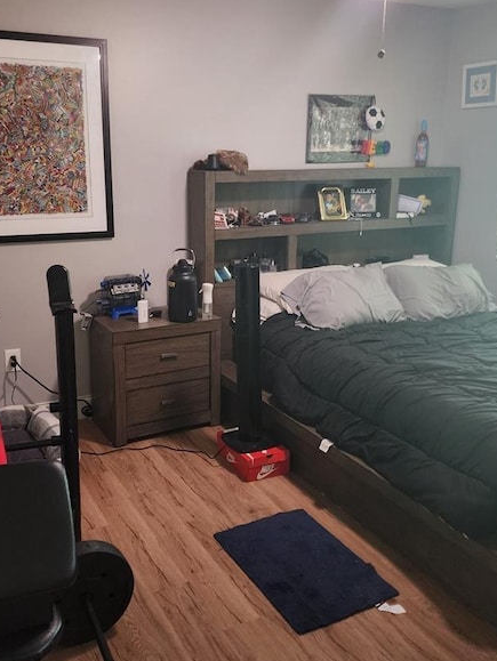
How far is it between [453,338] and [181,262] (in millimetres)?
1477

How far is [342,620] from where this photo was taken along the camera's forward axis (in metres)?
2.13

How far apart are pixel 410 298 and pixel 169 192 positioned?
1522 mm

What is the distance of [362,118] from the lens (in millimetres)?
4037

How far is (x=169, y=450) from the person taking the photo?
3.24m

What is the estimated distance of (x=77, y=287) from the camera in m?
3.40

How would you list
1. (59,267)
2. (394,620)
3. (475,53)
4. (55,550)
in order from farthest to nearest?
(475,53) > (394,620) > (59,267) > (55,550)

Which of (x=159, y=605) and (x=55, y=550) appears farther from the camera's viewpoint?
(x=159, y=605)

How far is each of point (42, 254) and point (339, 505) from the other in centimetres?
197

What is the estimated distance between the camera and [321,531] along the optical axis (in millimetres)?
2612

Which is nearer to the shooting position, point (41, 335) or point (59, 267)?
point (59, 267)

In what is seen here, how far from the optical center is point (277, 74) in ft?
12.1

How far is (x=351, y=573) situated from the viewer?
92.4 inches

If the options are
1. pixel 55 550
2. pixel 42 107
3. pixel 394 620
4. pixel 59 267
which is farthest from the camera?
pixel 42 107

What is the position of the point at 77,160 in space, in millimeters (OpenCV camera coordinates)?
(-906, -900, 3199)

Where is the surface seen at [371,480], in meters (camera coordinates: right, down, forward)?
(0.49, 0.60, 2.52)

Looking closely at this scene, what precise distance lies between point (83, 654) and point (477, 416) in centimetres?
154

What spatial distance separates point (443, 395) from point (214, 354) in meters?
1.35

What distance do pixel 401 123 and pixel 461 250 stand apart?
38.4 inches

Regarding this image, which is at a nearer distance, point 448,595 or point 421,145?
point 448,595

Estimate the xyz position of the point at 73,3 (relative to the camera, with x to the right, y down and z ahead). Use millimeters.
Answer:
(-882, -1650, 3037)

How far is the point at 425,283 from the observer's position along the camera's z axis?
3.68 meters

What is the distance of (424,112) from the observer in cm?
430
